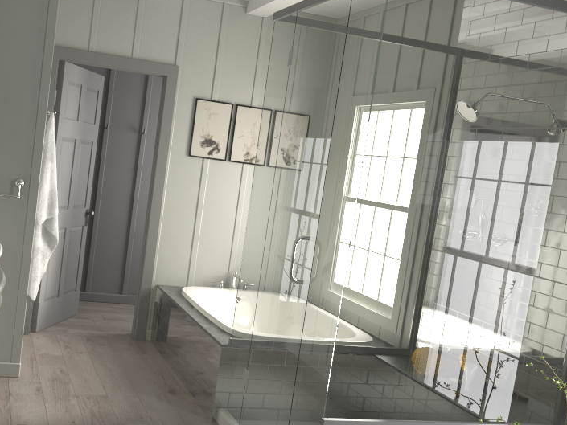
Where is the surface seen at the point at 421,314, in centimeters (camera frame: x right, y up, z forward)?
(58, -44, 313)

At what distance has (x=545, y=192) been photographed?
3.30m

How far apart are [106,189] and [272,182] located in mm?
3313

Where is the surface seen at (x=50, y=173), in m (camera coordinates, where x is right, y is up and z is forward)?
(-1.46, 0.24, 4.32)

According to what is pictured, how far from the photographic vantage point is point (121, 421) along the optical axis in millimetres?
3857

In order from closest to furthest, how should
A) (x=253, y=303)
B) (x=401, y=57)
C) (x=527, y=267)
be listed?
1. (x=401, y=57)
2. (x=527, y=267)
3. (x=253, y=303)

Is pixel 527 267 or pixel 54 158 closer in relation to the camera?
pixel 527 267

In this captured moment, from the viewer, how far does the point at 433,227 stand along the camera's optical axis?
3101mm

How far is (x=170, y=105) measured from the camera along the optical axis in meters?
5.48

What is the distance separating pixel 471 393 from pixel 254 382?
42.3 inches

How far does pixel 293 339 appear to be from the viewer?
3338 millimetres

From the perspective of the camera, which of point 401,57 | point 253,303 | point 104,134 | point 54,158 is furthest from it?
point 104,134

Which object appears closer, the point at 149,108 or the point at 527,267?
the point at 527,267

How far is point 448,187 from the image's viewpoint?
10.2 feet

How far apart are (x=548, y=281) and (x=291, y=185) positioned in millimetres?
1236

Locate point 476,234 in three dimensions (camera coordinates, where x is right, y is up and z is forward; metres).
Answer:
(0.82, -0.09, 3.19)

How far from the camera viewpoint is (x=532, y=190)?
3.27 metres

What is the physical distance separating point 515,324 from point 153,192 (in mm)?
3057

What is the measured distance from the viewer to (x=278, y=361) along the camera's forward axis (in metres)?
3.47

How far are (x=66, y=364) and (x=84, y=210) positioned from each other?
168 centimetres

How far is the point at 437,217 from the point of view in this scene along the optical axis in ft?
10.2

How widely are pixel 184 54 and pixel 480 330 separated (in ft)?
10.8

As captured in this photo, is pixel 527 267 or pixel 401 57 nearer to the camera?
pixel 401 57
